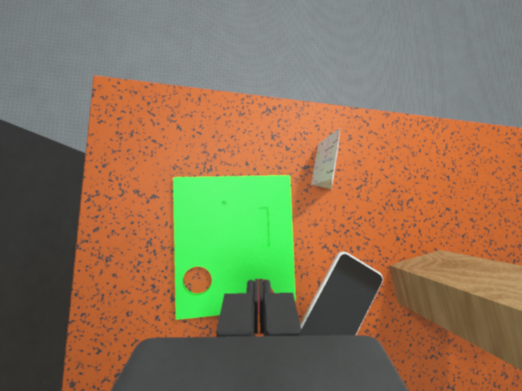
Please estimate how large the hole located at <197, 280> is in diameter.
3.6 cm
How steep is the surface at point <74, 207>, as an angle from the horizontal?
90 degrees
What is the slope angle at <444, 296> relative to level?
90 degrees
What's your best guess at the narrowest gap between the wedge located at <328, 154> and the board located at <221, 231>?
3.2 cm
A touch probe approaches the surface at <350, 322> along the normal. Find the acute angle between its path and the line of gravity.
0 degrees
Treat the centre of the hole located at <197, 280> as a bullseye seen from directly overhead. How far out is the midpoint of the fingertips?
6.5 cm
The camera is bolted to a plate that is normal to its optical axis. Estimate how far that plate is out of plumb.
81 degrees
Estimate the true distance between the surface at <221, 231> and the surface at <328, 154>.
16.4 cm
